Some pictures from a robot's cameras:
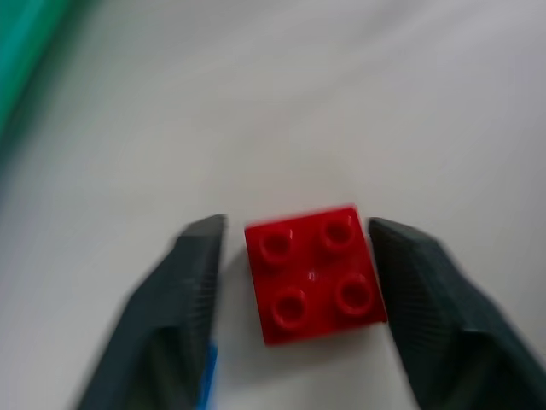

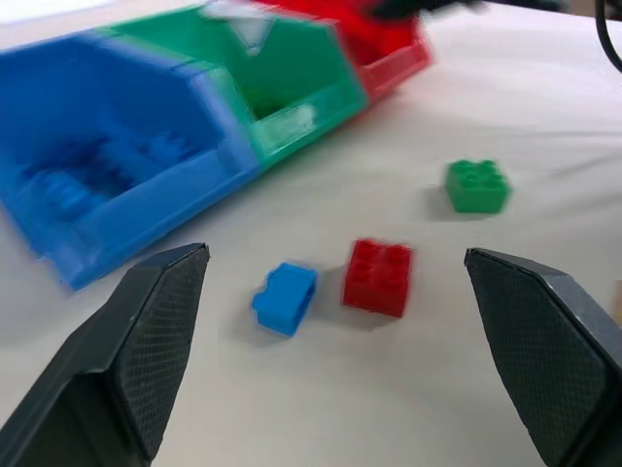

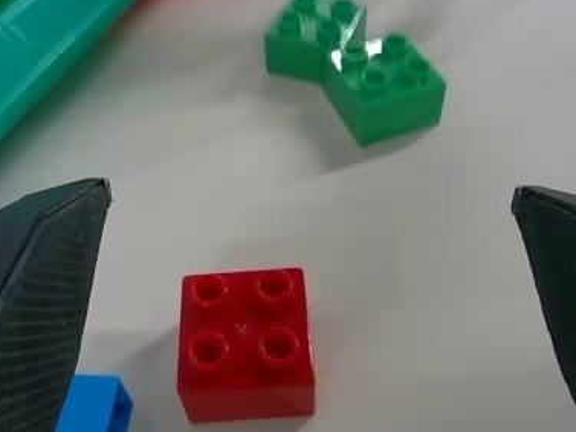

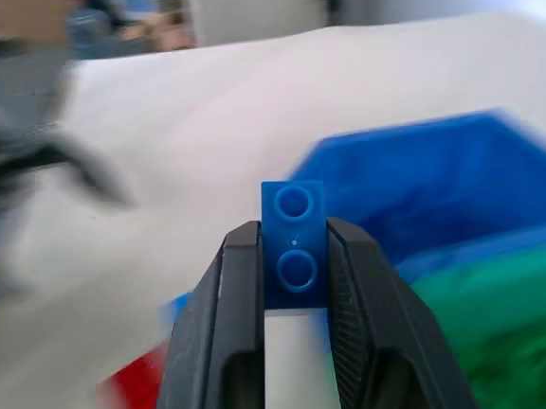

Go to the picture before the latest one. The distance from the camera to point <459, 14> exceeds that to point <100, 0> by 3.6 centimeters.
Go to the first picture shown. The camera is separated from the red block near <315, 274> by 9.3 centimeters.
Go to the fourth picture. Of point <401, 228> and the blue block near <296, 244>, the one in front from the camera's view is the blue block near <296, 244>.
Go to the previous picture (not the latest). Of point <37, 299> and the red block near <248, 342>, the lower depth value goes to point <37, 299>.
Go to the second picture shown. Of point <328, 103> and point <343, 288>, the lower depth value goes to point <343, 288>.
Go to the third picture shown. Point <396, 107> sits 21.0 centimeters from the camera.
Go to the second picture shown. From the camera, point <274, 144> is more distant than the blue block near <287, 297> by 6.4 centimeters.
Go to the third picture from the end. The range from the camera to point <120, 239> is 19.0 centimeters.
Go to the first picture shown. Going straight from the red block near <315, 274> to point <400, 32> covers 10.9 centimeters.
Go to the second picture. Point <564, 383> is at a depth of 6.4 centimeters.
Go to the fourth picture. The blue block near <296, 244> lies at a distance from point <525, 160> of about 20.9 centimeters.
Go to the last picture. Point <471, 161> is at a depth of 26.7 centimeters.
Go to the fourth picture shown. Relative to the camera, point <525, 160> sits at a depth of 22.9 centimeters.
